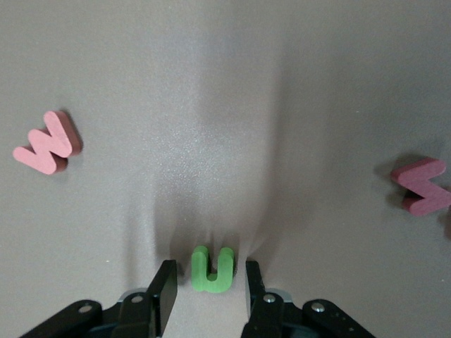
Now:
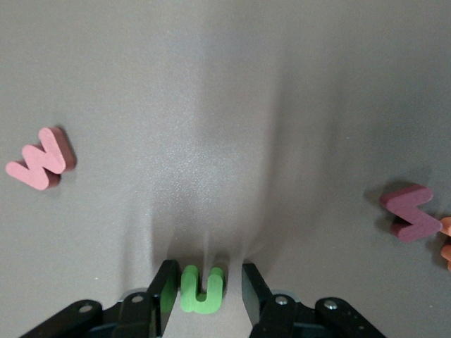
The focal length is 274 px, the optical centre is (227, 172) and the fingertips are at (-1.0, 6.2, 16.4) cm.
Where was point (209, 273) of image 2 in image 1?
[219, 253]
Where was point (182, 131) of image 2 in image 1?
[187, 110]
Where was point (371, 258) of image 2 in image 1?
[381, 233]
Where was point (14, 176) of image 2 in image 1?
[22, 161]
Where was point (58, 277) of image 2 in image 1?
[70, 260]
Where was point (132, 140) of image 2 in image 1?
[137, 121]
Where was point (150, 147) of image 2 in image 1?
[156, 128]
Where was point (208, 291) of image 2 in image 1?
[218, 270]
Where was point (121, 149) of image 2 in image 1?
[127, 131]
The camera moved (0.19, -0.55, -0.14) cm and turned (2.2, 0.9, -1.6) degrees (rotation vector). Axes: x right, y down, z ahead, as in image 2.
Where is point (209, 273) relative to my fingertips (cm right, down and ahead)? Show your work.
In image 1: (219, 253)
Lens distortion: small
Without the rotation = (219, 253) rotated by (-2.2, -0.9, 1.6) degrees = (212, 264)
Parallax in y = 264 - 273 = -9 px, too small to triangulate
Depth: about 15.2 cm
Right of the camera = (x - centre x) * depth / focal length = (209 - 227) * 15.2 / 274 = -1.0 cm
Down from the camera = (y - centre y) * depth / focal length = (273 - 172) * 15.2 / 274 = 5.6 cm
From the fingertips = (right, down, depth) - fingertips = (-1.0, 5.6, 15.2) - (-1.0, 6.2, 16.4) = (0.0, -0.6, -1.2) cm
If I closed now, would that point be between the fingertips? yes
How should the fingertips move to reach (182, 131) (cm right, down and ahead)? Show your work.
In image 1: (187, 110)
Lens distortion: small
Without the rotation = (187, 110) rotated by (-2.2, -0.9, 1.6) degrees = (185, 120)
Parallax in y = 120 - 131 = -11 px
Pixels from centre = 120 - 172 = -52 px
Depth = (focal length * move down - pixels from centre * move ahead) / parallax = (274 * (-0.55) - (-52) * (-0.14)) / (-11) = (-150.7 - 7.28) / (-11) = -157.98 / (-11) = 14.4 cm
Right of the camera = (x - centre x) * depth / focal length = (182 - 227) * 14.4 / 274 = -2.4 cm
Down from the camera = (y - centre y) * depth / focal length = (131 - 172) * 14.4 / 274 = -2.2 cm
From the fingertips = (right, down, depth) - fingertips = (-2.4, -2.2, 14.4) - (-1.0, 6.2, 16.4) = (-1.4, -8.4, -2.0) cm
If I closed now, would that point be between the fingertips? no
